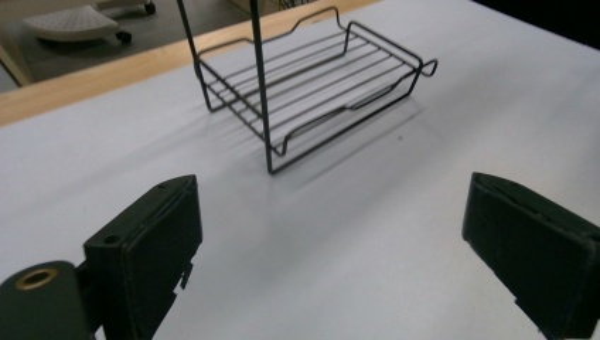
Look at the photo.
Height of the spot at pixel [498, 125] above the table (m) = 0.000
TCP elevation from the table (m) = 0.117
